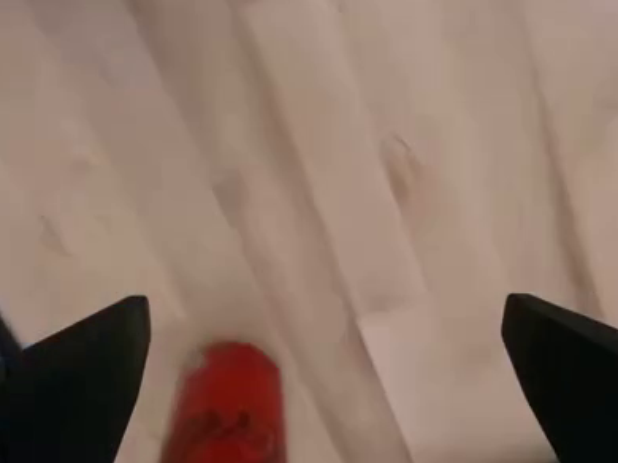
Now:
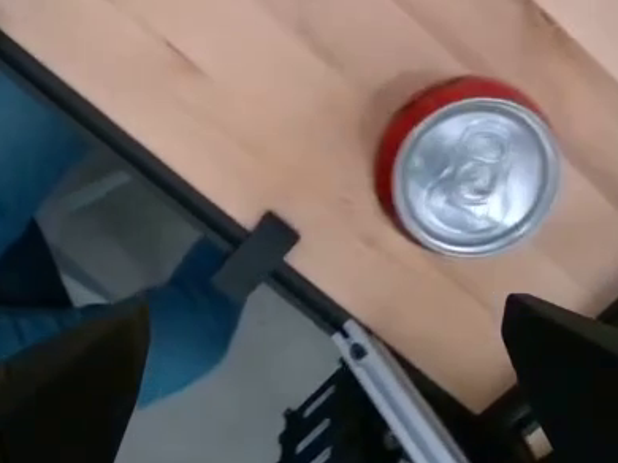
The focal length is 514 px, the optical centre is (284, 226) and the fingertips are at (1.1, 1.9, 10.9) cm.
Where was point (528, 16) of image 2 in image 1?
[351, 336]
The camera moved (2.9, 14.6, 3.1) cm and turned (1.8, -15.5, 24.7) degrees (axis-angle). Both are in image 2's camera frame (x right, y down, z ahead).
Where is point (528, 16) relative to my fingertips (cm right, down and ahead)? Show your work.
In image 1: (351, 336)
Lens distortion: small
With the camera's turn undone = (351, 336) rotated by (-1.8, 15.5, -24.7) degrees = (547, 290)
Parallax in y = 290 − 16 = 274 px
Pixels from centre = 290 − 226 = 64 px
Depth = (focal length × move down − pixels from centre × move ahead) ÷ parallax = (514 × 14.6 − 64 × 3.1) ÷ 274 = (7504.4 − 198.4) ÷ 274 = 7306 ÷ 274 = 26.7 cm
Right of the camera ≈ 12.8 cm
Down from the camera ≈ -10.9 cm
Offset = (right, down, depth) − fingertips = (12.8, -10.9, 26.7) − (1.1, 1.9, 10.9) = (11.7, -12.8, 15.8) cm
Between the fingers? no
